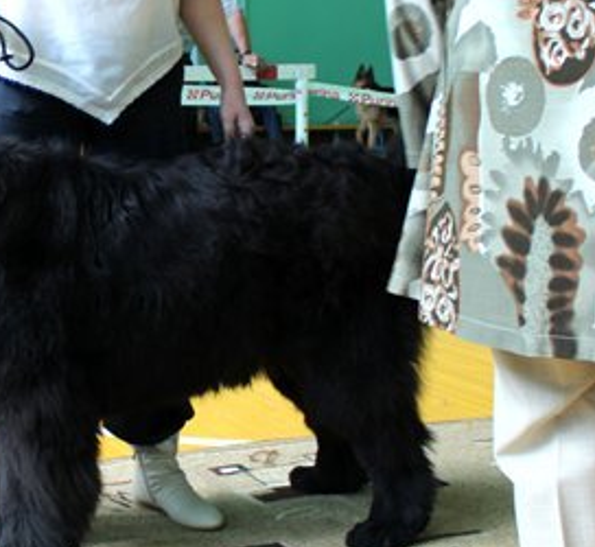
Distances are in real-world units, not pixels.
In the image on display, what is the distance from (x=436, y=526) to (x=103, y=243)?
2.92 ft

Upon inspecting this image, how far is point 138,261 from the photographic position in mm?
2806

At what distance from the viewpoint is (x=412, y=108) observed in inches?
75.2

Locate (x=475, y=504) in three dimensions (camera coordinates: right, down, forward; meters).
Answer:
(0.38, 0.48, 3.25)

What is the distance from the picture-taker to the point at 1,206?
8.93ft

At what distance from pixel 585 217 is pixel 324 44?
12.6 metres

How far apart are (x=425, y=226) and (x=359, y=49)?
12474 millimetres

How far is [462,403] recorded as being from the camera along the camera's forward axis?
14.1 ft

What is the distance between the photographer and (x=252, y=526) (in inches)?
124

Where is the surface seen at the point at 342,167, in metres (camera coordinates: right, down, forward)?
(0.09, -0.21, 2.96)

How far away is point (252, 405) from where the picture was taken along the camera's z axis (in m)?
4.27

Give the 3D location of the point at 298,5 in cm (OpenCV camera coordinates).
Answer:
(1, -245, 1382)

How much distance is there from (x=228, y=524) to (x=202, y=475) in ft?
1.22

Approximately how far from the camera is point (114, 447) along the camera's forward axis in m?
3.84

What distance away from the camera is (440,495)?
10.9ft

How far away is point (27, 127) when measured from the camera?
9.48 ft

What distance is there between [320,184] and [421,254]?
104cm

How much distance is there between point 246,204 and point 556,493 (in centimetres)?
118
